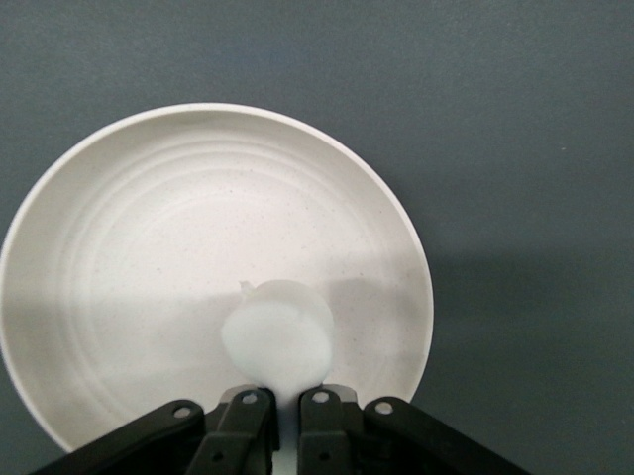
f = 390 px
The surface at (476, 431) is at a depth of 229 mm.
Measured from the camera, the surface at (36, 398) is 180 mm away.
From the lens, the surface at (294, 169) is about 185 mm away.
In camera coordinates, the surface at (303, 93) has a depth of 187 mm.
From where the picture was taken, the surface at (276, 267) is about 199 mm away.
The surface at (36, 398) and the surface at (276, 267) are 129 mm apart.
